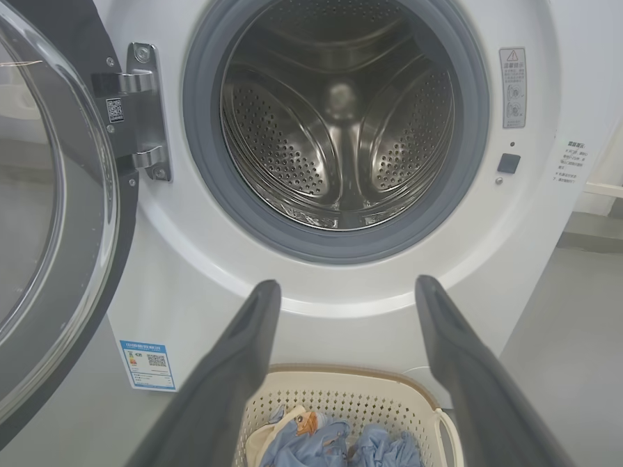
the depth at point [202, 345] in cm? Reply in plain English.
Approximately 53.3 cm.
the depth at point [476, 240] in cm? Reply in plain English.
Approximately 43.1 cm.
the depth at point [329, 362] in cm? Reply in plain English.
Approximately 53.0 cm.
the depth at point [404, 154] in cm? Reply in plain English.
Approximately 73.1 cm.
the depth at point [116, 101] in cm? Reply in plain English.
Approximately 34.6 cm.
the depth at point [186, 24] in cm? Reply in plain English.
Approximately 35.6 cm.
